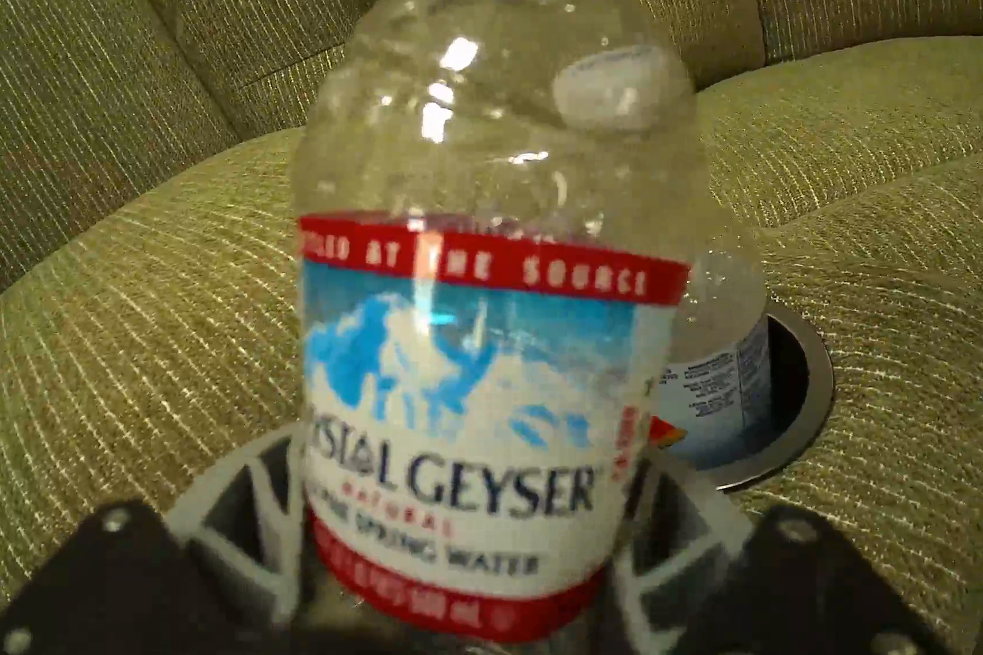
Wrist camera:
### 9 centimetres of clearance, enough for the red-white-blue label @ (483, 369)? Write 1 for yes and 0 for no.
1

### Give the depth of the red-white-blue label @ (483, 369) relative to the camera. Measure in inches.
Close to 2.7 inches.

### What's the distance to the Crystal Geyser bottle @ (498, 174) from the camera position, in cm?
Its depth is about 8.0 centimetres.

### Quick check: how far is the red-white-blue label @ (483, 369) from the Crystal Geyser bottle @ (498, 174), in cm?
That's roughly 2.8 centimetres.

